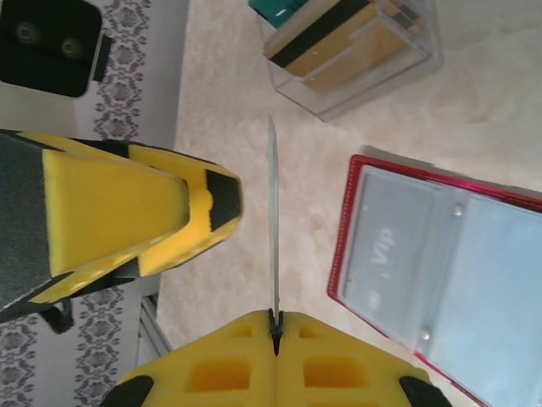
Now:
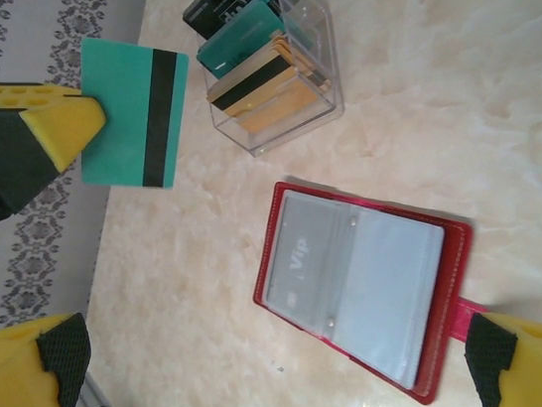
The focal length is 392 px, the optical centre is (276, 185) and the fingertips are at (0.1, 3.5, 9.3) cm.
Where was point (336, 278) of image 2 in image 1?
[434, 281]
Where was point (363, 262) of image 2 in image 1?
[474, 266]
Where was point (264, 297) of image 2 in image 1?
[340, 292]
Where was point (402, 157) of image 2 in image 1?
[536, 123]
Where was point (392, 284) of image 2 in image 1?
[519, 301]
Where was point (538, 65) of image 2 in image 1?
out of view
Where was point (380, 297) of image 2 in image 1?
[500, 316]
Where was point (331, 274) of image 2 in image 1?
[426, 276]
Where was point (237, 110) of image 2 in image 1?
[301, 66]
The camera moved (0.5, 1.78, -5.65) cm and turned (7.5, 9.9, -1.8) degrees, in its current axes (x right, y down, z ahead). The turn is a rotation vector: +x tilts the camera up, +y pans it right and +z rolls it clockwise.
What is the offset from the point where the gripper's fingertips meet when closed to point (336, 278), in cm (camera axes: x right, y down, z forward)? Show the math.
Same point in image 1: (434, 281)
Lens distortion: small
With the camera's turn undone = (434, 281) rotated by (-7.5, -9.9, 1.8) degrees = (361, 335)
Shift in y = 335 − 278 = 57 px
Pixels from centre = 335 − 185 = 150 px
Depth = (focal length × move down − pixels from centre × move ahead) ÷ shift = (392 × 1.78 − 150 × (-5.65)) ÷ 57 = (697.76 − (-847.5)) ÷ 57 = 1545.26 ÷ 57 = 27.1 cm
Right of the camera = (x − centre x) × depth ÷ focal length = (336 − 276) × 27.1 ÷ 392 = 4.1 cm
Down from the camera = (y − centre y) × depth ÷ focal length = (278 − 185) × 27.1 ÷ 392 = 6.4 cm
Offset = (right, down, depth) − fingertips = (4.1, 6.4, 27.1) − (0.1, 3.5, 9.3) = (4.0, 2.9, 17.8) cm
Between the fingers? no
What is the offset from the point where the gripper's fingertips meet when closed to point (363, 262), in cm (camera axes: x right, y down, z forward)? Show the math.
Same point in image 1: (474, 266)
Lens distortion: small
With the camera's turn undone = (474, 266) rotated by (-7.5, -9.9, 1.8) degrees = (397, 319)
Shift in y = 319 − 262 = 57 px
Pixels from centre = 319 − 185 = 134 px
Depth = (focal length × move down − pixels from centre × move ahead) ÷ shift = (392 × 1.78 − 134 × (-5.65)) ÷ 57 = (697.76 − (-757.1)) ÷ 57 = 1454.86 ÷ 57 = 25.5 cm
Right of the camera = (x − centre x) × depth ÷ focal length = (363 − 276) × 25.5 ÷ 392 = 5.7 cm
Down from the camera = (y − centre y) × depth ÷ focal length = (262 − 185) × 25.5 ÷ 392 = 5.0 cm
Offset = (right, down, depth) − fingertips = (5.7, 5.0, 25.5) − (0.1, 3.5, 9.3) = (5.6, 1.5, 16.2) cm
Between the fingers? no
